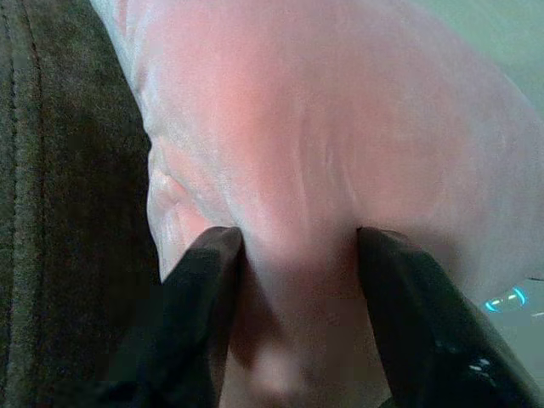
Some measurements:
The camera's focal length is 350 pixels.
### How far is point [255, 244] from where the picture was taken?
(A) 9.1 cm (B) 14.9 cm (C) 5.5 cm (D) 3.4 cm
A

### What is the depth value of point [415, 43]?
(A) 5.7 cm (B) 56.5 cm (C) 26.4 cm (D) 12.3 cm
D

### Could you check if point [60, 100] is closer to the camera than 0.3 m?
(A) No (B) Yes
B

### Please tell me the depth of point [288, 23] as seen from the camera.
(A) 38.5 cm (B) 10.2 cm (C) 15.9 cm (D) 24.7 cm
B

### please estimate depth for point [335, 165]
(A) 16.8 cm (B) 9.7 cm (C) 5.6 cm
B

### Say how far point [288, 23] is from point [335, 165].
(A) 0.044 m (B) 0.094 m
A

